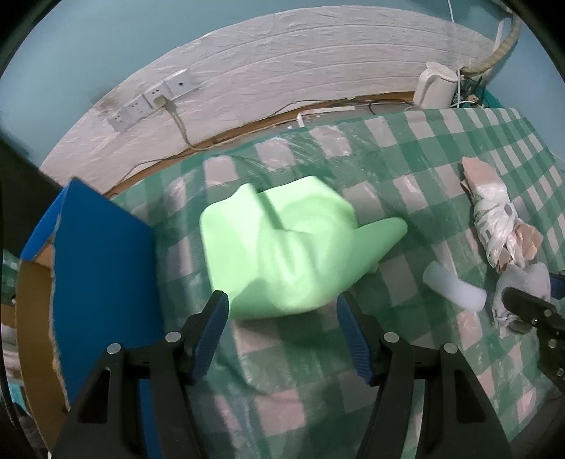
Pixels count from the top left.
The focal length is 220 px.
### Which lies at a shorter distance from the camera: pixel (335, 106) or pixel (206, 157)? Answer in JSON.
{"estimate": "pixel (206, 157)"}

### I'd like the distance from the camera to pixel (432, 121). I need it in millimeters. Answer in JSON.
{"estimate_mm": 175}

### Of the two, pixel (118, 275) and pixel (145, 301), which is closest to the camera? Answer in JSON.
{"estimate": "pixel (118, 275)"}

